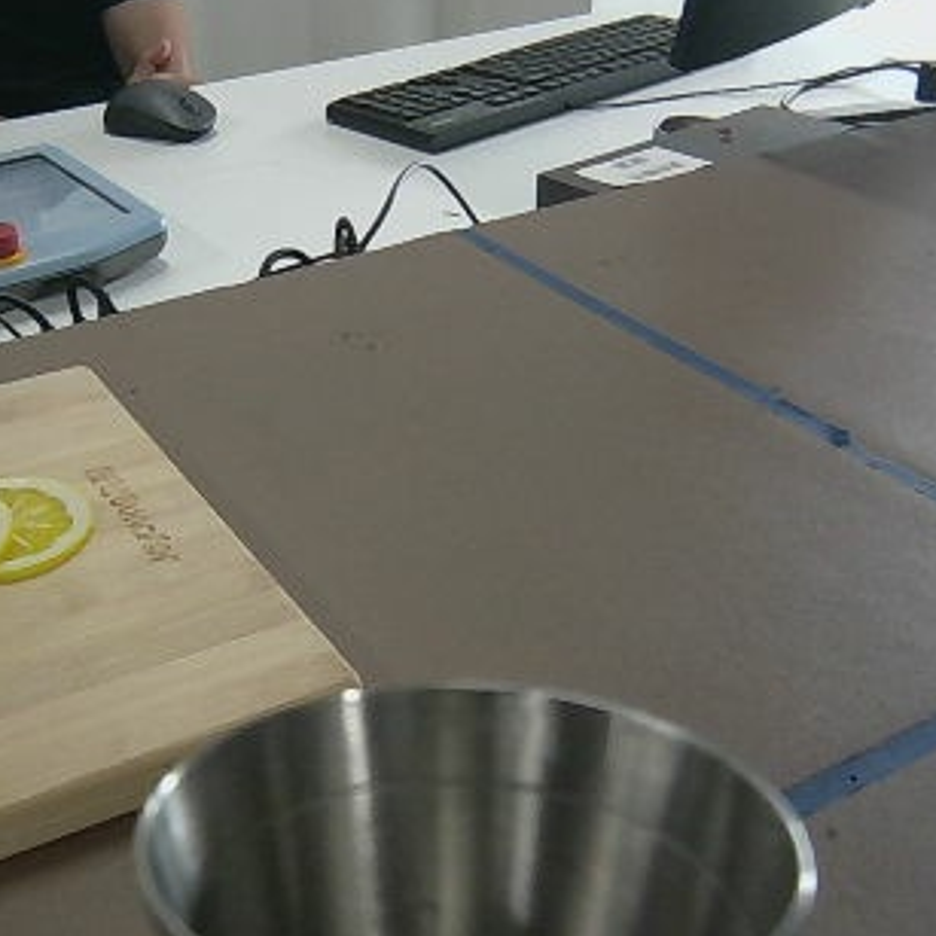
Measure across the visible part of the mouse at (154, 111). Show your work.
Actual size ≈ 9.6 cm
Opposite edges: (105, 111), (214, 111)
Size in pixels = 214 - 105 = 109 px
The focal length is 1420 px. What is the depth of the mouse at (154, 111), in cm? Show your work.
Depth = focal length * actual size / size in pixels = 1420 * 9.6 / 109 = 125.1 cm
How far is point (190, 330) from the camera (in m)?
0.642
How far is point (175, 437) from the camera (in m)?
0.559
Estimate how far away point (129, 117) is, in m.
1.235
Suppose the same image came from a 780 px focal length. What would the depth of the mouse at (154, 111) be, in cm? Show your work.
Depth = focal length * actual size / size in pixels = 780 * 9.6 / 109 = 68.7 cm
